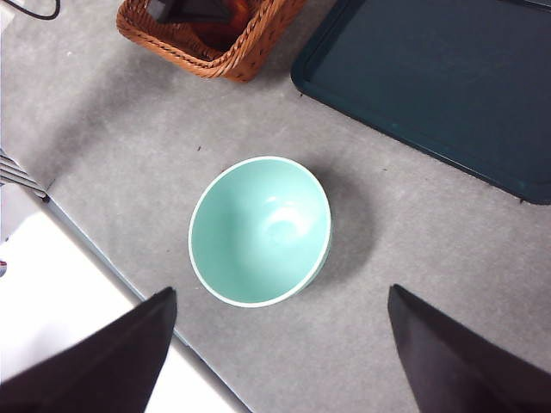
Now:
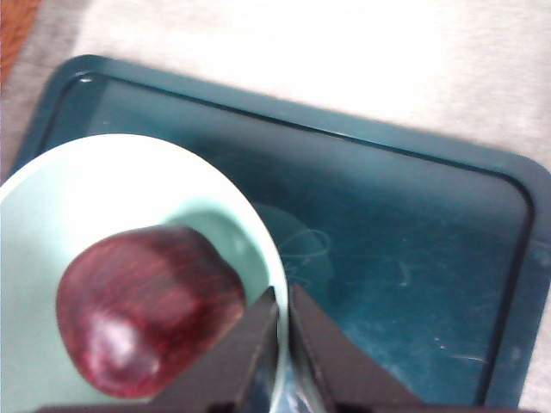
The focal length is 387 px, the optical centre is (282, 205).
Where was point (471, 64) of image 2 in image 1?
out of view
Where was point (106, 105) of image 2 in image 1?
out of view
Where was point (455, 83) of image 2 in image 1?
out of view
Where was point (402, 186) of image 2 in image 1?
out of view
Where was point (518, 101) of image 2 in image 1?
out of view
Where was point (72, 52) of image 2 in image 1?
out of view
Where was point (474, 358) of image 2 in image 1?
out of view
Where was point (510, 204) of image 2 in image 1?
out of view
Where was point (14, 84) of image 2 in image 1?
out of view
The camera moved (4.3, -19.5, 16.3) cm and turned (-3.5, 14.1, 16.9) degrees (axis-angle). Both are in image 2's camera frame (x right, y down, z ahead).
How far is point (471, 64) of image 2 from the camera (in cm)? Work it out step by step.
Match in image 1: out of view, so can't triangulate
Depth by eye ≈ 18.1 cm
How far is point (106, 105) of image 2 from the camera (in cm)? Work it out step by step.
Match in image 1: out of view, so can't triangulate
Depth by eye ≈ 21.5 cm
